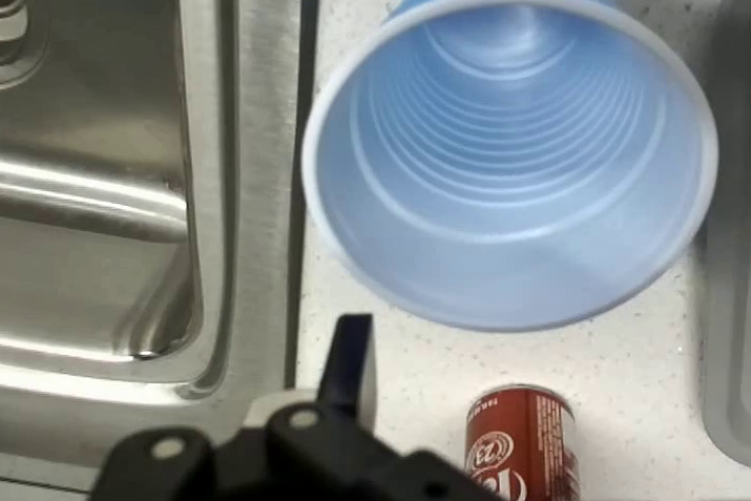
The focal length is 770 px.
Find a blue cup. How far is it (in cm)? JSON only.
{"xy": [512, 127], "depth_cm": 24.9}
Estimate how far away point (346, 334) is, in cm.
14.4
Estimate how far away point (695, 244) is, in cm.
32.7
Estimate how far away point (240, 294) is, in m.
0.365
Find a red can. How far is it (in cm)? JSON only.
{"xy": [521, 463], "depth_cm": 35.6}
